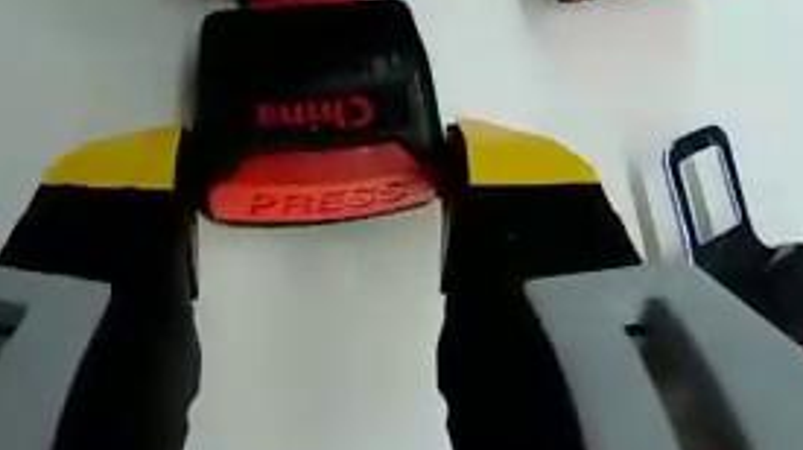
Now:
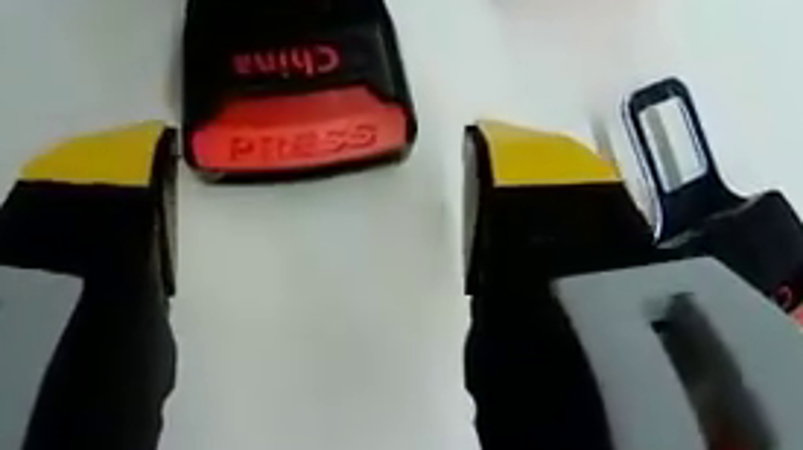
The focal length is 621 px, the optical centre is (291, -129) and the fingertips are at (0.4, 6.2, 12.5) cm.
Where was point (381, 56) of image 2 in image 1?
[417, 106]
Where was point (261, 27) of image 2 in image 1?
[285, 61]
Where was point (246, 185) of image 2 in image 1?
[268, 229]
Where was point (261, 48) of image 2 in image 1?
[287, 94]
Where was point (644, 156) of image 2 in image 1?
[681, 208]
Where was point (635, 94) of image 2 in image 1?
[675, 143]
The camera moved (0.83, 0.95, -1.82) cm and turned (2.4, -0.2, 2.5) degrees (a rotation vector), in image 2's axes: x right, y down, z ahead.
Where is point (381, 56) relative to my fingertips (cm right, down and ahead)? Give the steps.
In image 1: (417, 106)
Lens distortion: too large to triangulate
Depth ~ 13.3 cm
Right of the camera ~ 2.0 cm
Down from the camera ~ 4.1 cm
Offset = (right, down, depth) - fingertips = (2.0, 4.1, 13.3) - (0.4, 6.2, 12.5) = (1.6, -2.1, 0.8) cm
Between the fingers? no
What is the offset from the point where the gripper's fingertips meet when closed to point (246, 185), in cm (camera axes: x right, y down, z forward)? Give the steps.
In image 1: (268, 229)
Lens distortion: too large to triangulate
Depth ~ 13.9 cm
Right of the camera ~ -1.1 cm
Down from the camera ~ 7.7 cm
Offset = (right, down, depth) - fingertips = (-1.1, 7.7, 13.9) - (0.4, 6.2, 12.5) = (-1.5, 1.5, 1.4) cm
Between the fingers? maybe
